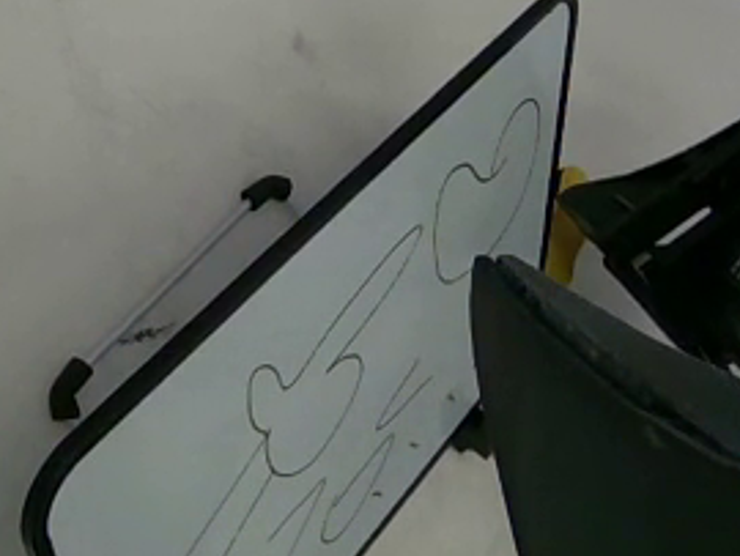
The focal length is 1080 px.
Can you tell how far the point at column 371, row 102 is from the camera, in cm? 55.5 cm
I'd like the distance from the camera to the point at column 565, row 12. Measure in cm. 43.4 cm
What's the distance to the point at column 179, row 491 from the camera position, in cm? 32.0 cm
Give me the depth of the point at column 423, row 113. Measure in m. 0.364 m
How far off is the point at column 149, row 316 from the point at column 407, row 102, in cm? 19.6 cm
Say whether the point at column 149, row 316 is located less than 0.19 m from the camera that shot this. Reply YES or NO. NO
